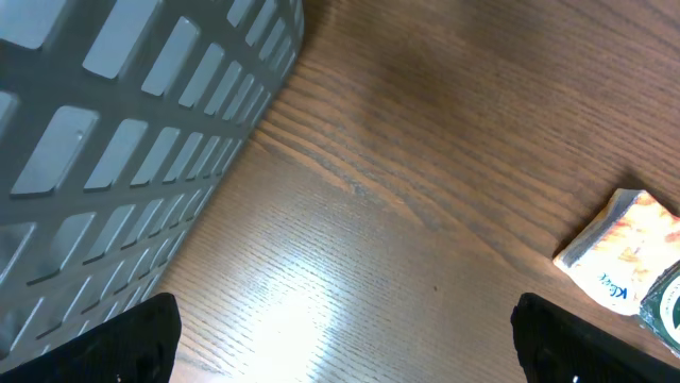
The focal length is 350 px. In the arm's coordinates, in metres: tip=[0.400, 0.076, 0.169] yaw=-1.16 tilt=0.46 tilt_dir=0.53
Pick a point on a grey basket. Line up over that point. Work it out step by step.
Grey basket: at (142, 79)
Where the gripper would land: (354, 234)
Gap right in the picture ≈ -0.069 m
Gap up in the picture ≈ 0.070 m
Picture right, in the arm's axes = (cos(yaw), sin(yaw)) = (cos(-1.16), sin(-1.16)) = (0.399, -0.917)
Picture up, in the arm's axes = (-sin(yaw), cos(yaw)) = (0.917, 0.399)
Move = gap right × picture right + gap up × picture up = -0.069 × (0.399, -0.917) + 0.070 × (0.917, 0.399) = (0.037, 0.091) m
New position = tip + move = (0.400, 0.076) + (0.037, 0.091) = (0.437, 0.167) m
Length of the move = √(0.037² + 0.091²) = 0.098 m
Lined up before moving (within 0.02 m)? 0.098 ≥ 0.02, so no
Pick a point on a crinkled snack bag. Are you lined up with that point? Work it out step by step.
Crinkled snack bag: at (624, 250)
Where the gripper would land: (354, 234)
Gap right in the picture ≈ 0.185 m
Gap up in the picture ≈ -0.004 m
Picture right, in the arm's axes = (cos(yaw), sin(yaw)) = (cos(-1.16), sin(-1.16)) = (0.399, -0.917)
Picture up, in the arm's axes = (-sin(yaw), cos(yaw)) = (0.917, 0.399)
Move = gap right × picture right + gap up × picture up = 0.185 × (0.399, -0.917) + (-0.004) × (0.917, 0.399) = (0.070, -0.171) m
New position = tip + move = (0.400, 0.076) + (0.070, -0.171) = (0.470, -0.095) m
Length of the move = √(0.070² + (-0.171)²) = 0.185 m
Lined up (within 0.02 m)? 0.185 ≥ 0.02, so no
